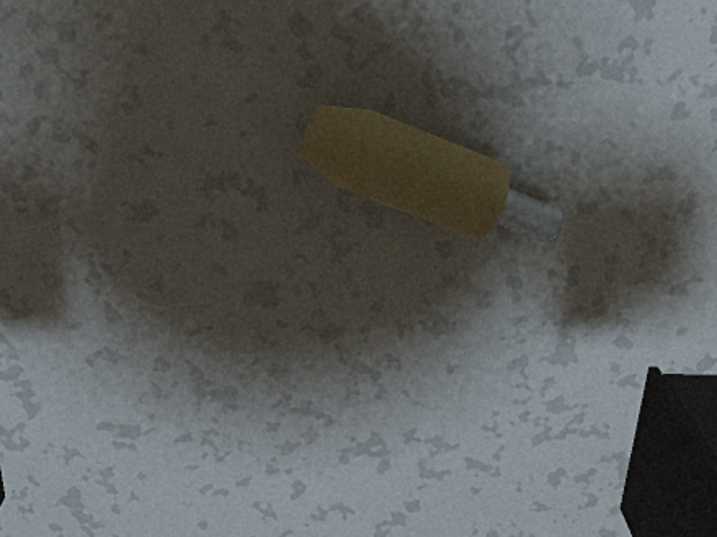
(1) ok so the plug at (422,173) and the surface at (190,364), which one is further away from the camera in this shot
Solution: the surface at (190,364)
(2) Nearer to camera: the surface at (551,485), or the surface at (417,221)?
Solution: the surface at (417,221)
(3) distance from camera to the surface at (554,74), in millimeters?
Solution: 122 mm
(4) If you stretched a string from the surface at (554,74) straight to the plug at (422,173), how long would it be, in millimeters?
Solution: 26 mm
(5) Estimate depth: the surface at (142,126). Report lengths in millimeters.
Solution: 121 mm
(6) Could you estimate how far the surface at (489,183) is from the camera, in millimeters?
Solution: 117 mm
